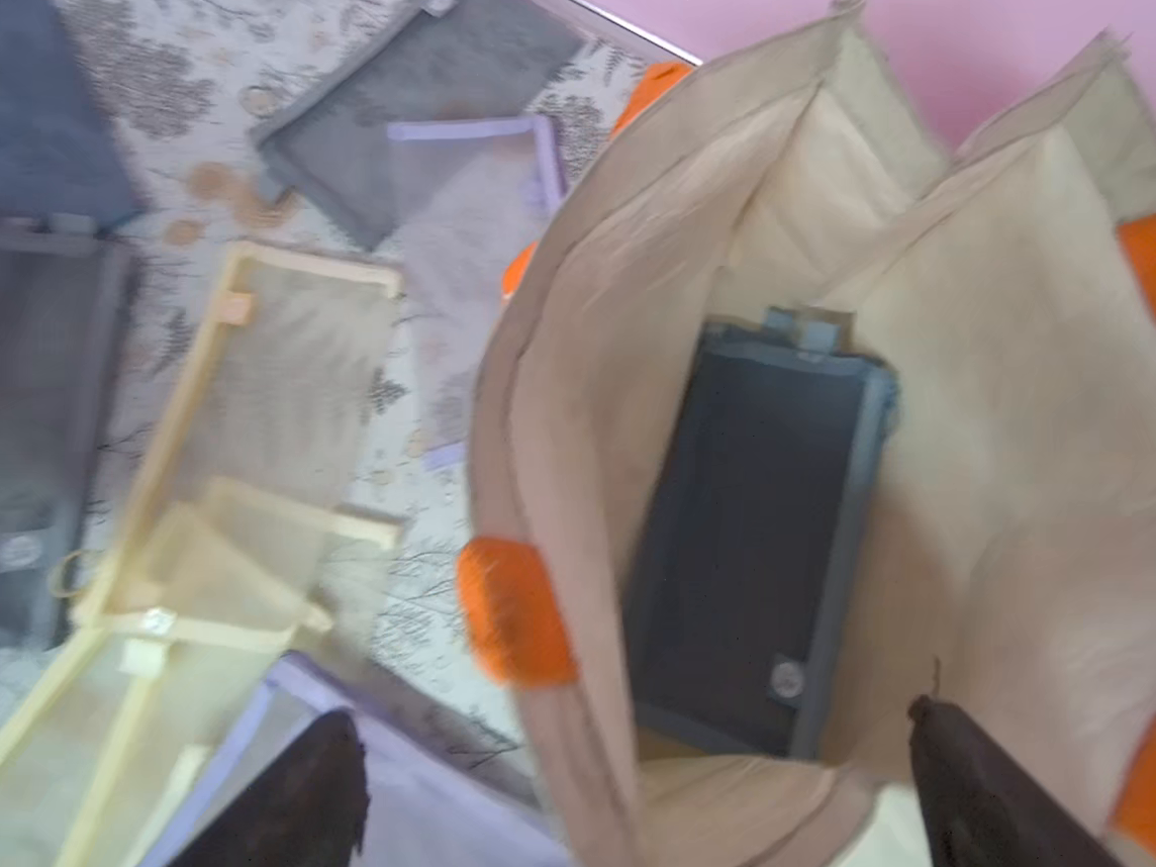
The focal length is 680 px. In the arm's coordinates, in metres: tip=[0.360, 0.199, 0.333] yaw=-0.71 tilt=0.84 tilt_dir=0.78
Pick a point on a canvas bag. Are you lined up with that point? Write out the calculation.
Canvas bag: pixel (1081, 574)
Spot straight below the gripper: (602, 701)
Offset right in the image ≈ 0.181 m
Offset up in the image ≈ 0.040 m
Image right, in the arm's axes = (cos(yaw), sin(yaw)) = (cos(-0.71), sin(-0.71)) = (0.758, -0.652)
Image up, in the arm's axes = (-sin(yaw), cos(yaw)) = (0.652, 0.758)
Move = offset right × image right + offset up × image up = 0.181 × (0.758, -0.652) + 0.040 × (0.652, 0.758) = (0.163, -0.088) m
Goal = tip + move = (0.360, 0.199) + (0.163, -0.088) = (0.523, 0.111) m
Distance to move = √(0.163² + (-0.088)²) = 0.185 m
Lined up (within 0.02 m)? 0.185 ≥ 0.02, so no
